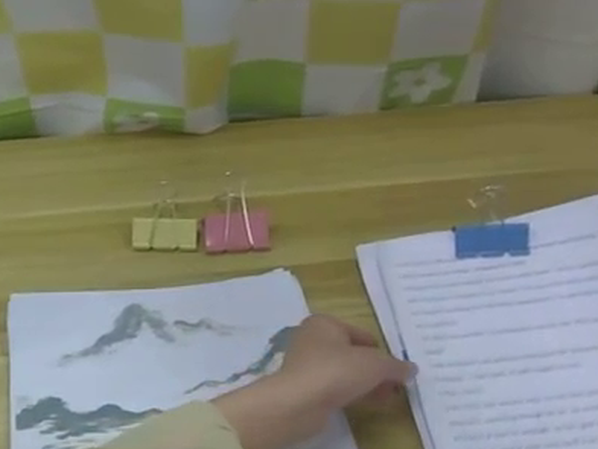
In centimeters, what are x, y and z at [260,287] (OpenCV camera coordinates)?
(-2.9, 5.2, 55.9)

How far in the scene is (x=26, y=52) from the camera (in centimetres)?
59.5

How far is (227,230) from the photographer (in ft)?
1.93

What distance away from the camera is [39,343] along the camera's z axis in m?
0.50

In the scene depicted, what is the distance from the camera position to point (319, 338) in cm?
44.1

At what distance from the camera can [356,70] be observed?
2.251 feet

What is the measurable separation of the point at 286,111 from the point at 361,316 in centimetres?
26.1

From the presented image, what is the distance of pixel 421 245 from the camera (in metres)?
0.57

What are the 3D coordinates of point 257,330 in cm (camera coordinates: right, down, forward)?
(-3.0, 8.4, 53.6)

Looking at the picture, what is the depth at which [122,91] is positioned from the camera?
0.62 metres

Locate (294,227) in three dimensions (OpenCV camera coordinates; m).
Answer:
(-0.004, 0.002, 0.601)

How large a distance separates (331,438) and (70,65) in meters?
0.39

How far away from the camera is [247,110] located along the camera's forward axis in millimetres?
718

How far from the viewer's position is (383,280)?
556 mm
